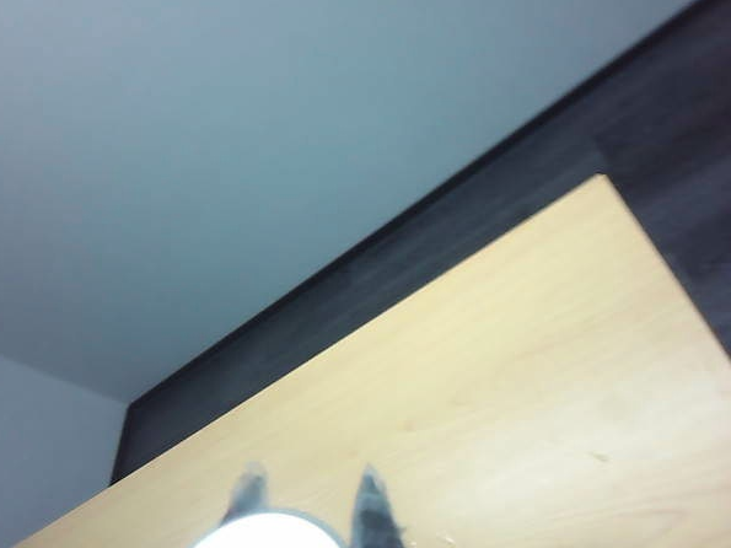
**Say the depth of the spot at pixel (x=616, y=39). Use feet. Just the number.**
5.7

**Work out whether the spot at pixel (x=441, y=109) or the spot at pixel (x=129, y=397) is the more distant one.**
spot at pixel (x=129, y=397)

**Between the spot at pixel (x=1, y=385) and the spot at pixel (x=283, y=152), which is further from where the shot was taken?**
spot at pixel (x=1, y=385)

